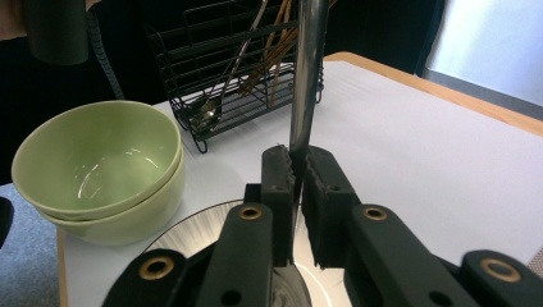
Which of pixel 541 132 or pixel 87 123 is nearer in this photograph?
pixel 87 123

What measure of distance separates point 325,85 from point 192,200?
0.303 m

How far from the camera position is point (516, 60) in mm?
1388

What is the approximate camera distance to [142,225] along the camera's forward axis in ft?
0.727

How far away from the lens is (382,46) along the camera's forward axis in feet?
4.667

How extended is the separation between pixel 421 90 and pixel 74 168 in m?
0.499

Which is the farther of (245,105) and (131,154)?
(245,105)

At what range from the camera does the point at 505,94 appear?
4.879 ft

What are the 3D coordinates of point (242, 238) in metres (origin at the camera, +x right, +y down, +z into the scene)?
(-0.006, 0.019, 0.061)

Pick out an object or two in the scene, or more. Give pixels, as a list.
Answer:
- steel handle (305,70)

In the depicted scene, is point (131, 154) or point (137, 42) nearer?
point (131, 154)

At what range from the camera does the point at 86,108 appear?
25.7 cm

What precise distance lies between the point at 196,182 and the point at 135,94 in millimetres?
942

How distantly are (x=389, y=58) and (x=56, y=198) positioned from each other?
151.6 centimetres

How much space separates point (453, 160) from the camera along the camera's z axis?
31.2cm

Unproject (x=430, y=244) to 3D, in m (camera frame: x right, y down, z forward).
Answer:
(0.136, 0.079, 0.234)

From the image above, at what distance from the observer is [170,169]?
8.65 inches

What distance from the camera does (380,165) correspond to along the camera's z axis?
0.313 meters
